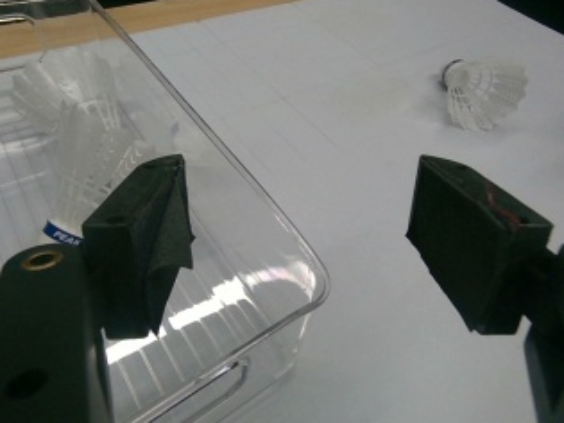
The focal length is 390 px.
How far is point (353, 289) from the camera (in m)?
0.222
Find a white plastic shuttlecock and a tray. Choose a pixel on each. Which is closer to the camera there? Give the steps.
White plastic shuttlecock: at (486, 83), depth ≈ 33.2 cm
Tray: at (208, 330), depth ≈ 19.6 cm
Depths: 19.6 < 33.2
Closer: tray
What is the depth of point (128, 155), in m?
0.177
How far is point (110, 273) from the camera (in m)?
0.076
